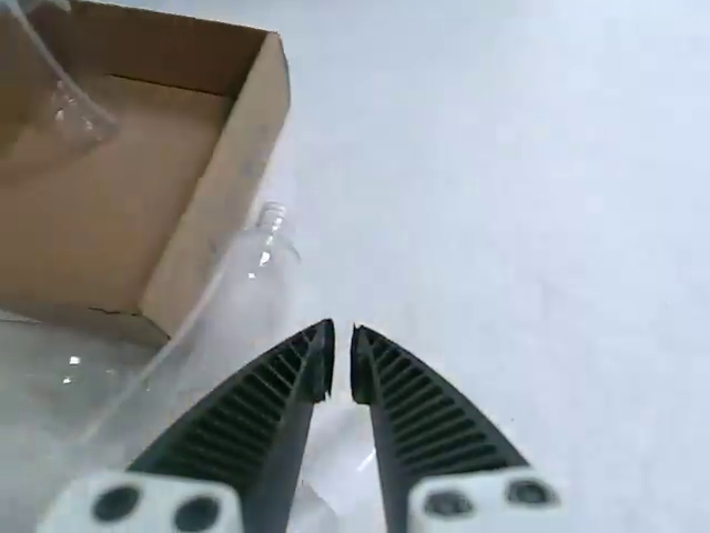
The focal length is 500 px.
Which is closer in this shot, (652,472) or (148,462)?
(148,462)

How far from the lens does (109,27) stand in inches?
9.98

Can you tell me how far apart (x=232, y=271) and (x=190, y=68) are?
12.0cm

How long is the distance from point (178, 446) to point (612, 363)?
0.642ft

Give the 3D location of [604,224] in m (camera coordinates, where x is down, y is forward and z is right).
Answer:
(-0.021, 0.253, 0.120)

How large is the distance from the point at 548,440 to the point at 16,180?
285 millimetres

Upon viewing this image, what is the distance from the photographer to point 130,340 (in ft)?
0.704

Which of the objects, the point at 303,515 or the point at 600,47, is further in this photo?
the point at 600,47

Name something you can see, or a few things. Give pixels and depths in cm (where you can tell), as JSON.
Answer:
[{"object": "box", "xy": [239, 156], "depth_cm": 22.6}, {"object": "open clear bottle", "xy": [263, 248]}]

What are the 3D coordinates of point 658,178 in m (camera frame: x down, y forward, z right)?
(-0.047, 0.267, 0.155)

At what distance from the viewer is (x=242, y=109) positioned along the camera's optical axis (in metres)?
0.221

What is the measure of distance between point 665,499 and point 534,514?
0.166m

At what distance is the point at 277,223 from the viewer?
0.251 m

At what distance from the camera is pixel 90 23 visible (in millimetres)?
251

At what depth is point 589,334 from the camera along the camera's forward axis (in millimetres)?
227

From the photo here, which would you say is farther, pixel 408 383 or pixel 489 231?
pixel 489 231

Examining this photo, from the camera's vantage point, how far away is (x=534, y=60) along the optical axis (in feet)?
0.995

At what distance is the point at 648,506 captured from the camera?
19.6 centimetres
